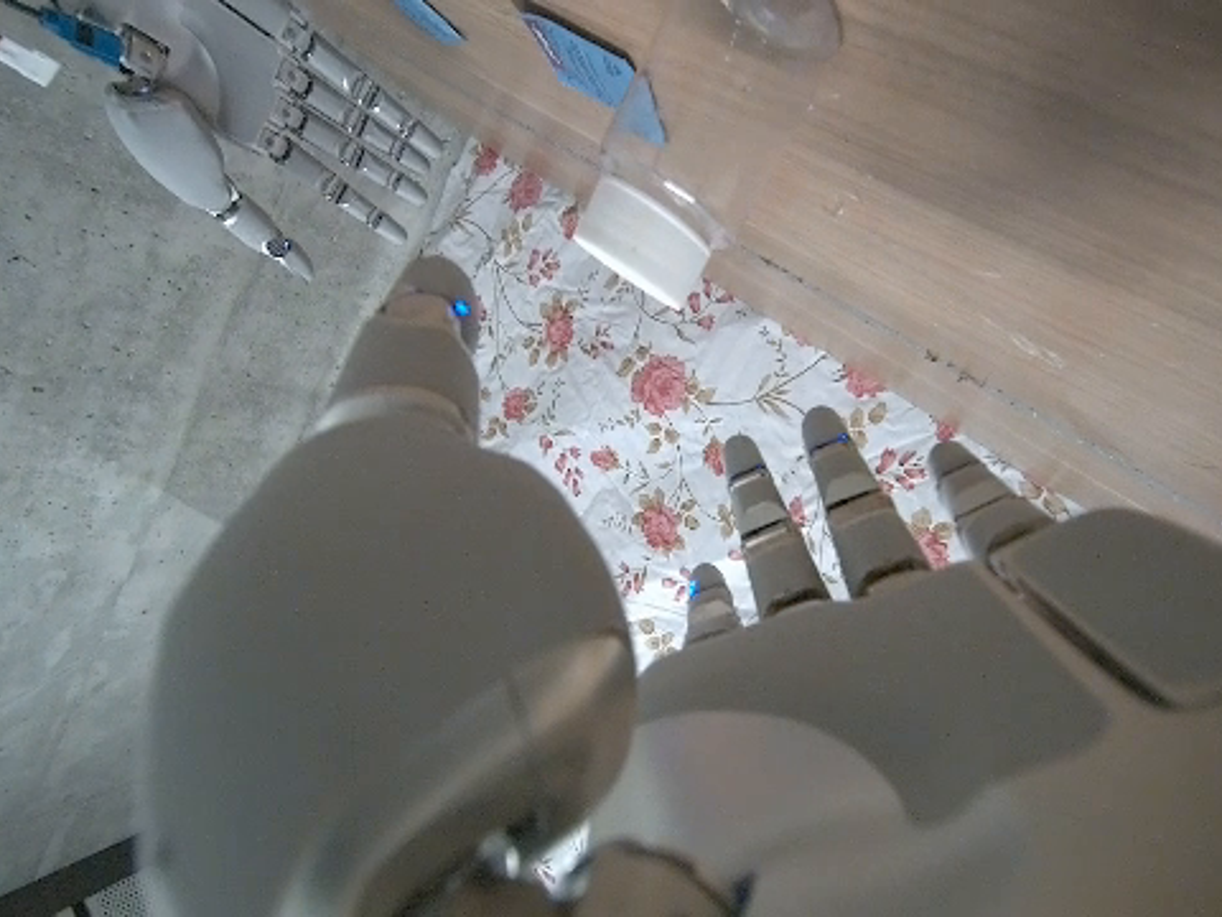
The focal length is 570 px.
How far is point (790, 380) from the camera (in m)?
0.708
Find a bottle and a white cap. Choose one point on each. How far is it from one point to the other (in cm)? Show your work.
Bottle: pixel (721, 90), depth ≈ 14.9 cm
White cap: pixel (630, 233), depth ≈ 14.9 cm
Difference across the image ≈ 4.2 cm
Depth difference = 14.9 − 14.9 = 0.0 cm
Total distance = √(difference across the image² + depth difference²) = √(4.2² + 0.0²) = 4.2 cm
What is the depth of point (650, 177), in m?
0.147
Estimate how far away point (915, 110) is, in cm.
16.1
